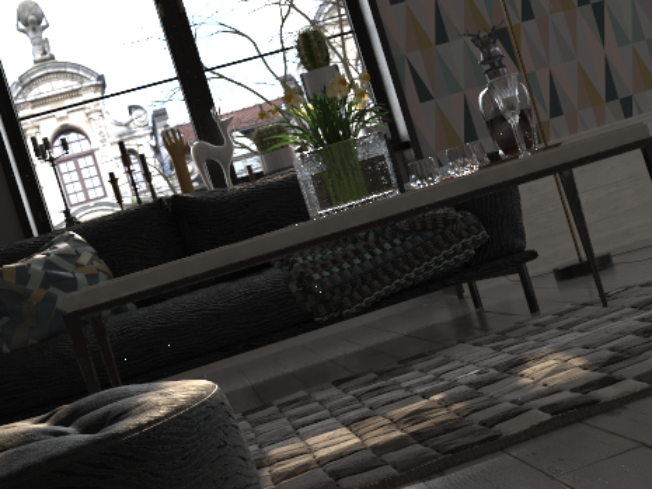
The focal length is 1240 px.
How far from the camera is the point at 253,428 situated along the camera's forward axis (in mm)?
3484

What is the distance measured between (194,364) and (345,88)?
1279 mm

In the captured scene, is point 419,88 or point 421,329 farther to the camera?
point 419,88

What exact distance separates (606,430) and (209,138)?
13.5ft

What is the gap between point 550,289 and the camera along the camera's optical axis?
4.94 metres

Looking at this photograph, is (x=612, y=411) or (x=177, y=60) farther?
(x=177, y=60)

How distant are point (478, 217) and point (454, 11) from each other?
198cm

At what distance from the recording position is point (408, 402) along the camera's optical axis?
119 inches

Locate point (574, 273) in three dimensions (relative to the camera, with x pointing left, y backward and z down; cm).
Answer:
(-103, -506, 12)

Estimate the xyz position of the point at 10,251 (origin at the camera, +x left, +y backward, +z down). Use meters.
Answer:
(1.13, -4.66, 0.03)

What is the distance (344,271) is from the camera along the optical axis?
4101 millimetres

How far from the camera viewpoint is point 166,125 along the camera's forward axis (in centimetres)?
3659

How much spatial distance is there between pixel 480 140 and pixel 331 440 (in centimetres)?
335

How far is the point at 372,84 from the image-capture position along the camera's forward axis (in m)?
6.10

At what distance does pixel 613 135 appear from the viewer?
2.97 m

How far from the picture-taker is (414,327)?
5.10 meters

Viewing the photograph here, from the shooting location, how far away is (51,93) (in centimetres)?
3626

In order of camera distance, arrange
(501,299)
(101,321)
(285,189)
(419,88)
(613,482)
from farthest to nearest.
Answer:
(419,88), (501,299), (285,189), (101,321), (613,482)

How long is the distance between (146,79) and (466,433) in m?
35.0

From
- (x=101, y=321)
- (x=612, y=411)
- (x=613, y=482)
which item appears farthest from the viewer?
(x=101, y=321)

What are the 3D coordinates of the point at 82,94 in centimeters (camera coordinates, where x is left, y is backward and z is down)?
(688, -3636, -427)

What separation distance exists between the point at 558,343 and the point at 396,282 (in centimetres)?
99

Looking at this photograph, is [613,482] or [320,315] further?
[320,315]
